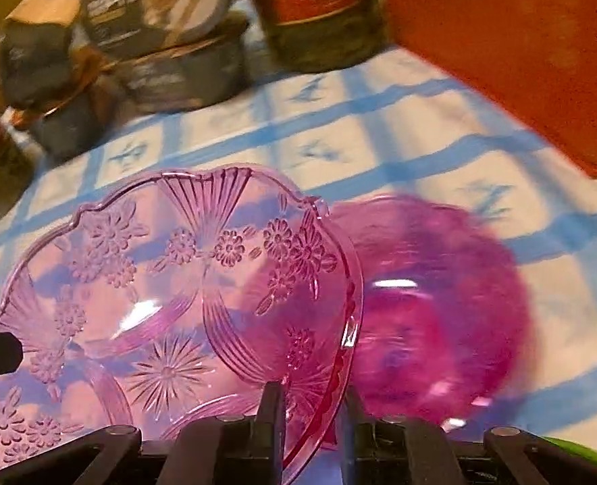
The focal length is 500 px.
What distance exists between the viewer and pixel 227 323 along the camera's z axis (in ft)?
0.659

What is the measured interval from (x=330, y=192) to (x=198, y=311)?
0.831 feet

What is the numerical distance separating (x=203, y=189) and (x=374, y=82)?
38.0 cm

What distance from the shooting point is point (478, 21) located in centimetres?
40.6

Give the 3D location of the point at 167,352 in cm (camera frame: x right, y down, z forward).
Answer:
(-5.5, 4.6, 20.5)

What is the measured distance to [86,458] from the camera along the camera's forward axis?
0.081 metres

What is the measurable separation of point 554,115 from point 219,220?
319mm

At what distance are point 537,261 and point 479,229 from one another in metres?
0.063

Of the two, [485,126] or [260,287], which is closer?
[260,287]

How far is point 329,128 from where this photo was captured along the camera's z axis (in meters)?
0.500

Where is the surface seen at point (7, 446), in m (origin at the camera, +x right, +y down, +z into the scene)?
(-0.121, 0.082, 0.172)

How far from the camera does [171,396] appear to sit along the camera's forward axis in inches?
7.78

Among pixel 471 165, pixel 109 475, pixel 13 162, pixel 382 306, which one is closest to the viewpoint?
pixel 109 475

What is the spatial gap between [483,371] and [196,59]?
1.500 feet

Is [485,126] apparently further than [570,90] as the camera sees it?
Yes

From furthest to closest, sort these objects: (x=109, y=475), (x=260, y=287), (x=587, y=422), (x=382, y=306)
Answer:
(x=382, y=306) > (x=587, y=422) > (x=260, y=287) > (x=109, y=475)

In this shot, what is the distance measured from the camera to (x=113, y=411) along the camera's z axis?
0.193 meters

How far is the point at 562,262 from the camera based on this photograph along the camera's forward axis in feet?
1.066

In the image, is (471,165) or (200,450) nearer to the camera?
(200,450)

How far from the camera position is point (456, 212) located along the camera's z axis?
0.323 m

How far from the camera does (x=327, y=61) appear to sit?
57.2 centimetres

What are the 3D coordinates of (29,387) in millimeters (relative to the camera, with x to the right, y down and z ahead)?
(-114, 59, 185)

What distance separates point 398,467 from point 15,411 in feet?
0.540
